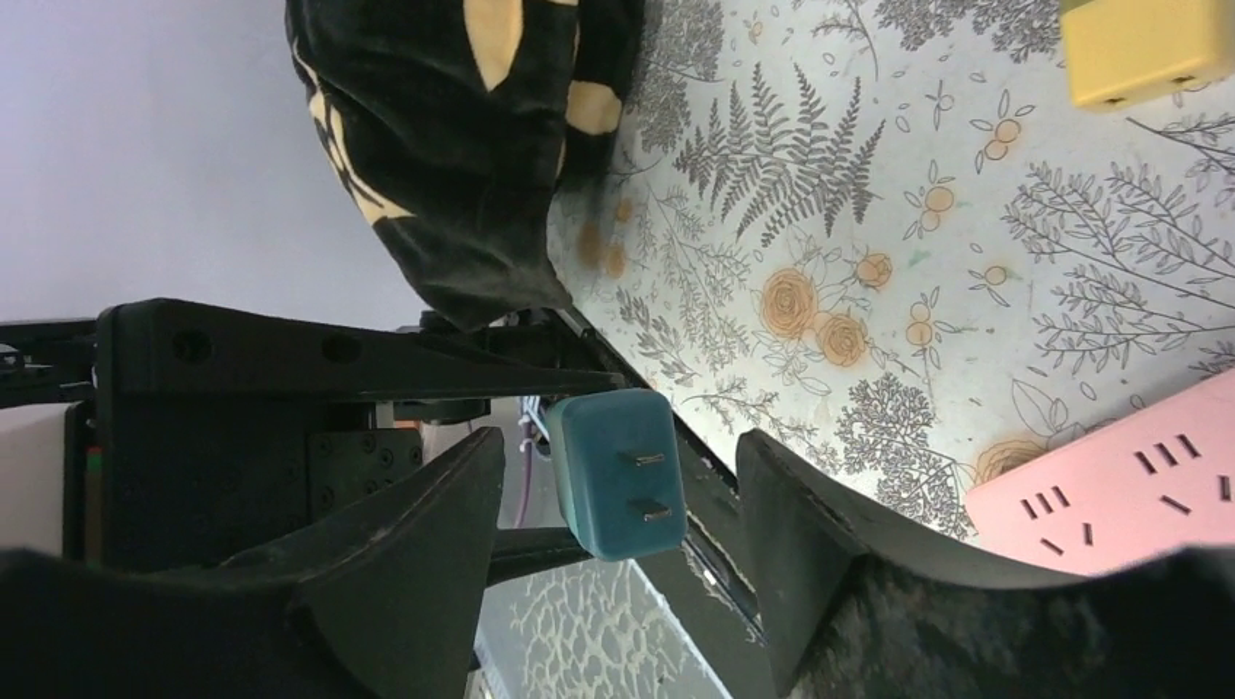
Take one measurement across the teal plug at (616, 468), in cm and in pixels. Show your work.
Real size ≈ 4.2 cm
Edge pixels: (605, 392), (630, 556)
Apparent size = √((630 - 605)² + (556 - 392)²) = 166 px
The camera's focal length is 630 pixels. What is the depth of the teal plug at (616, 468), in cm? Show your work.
Depth = focal length × real size / apparent size = 630 × 4.2 / 166 = 15.9 cm
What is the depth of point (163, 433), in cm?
14.2
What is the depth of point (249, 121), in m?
0.610
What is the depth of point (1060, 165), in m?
0.241
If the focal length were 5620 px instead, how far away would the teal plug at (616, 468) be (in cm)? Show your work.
Depth = focal length × real size / apparent size = 5620 × 4.2 / 166 = 142.2 cm
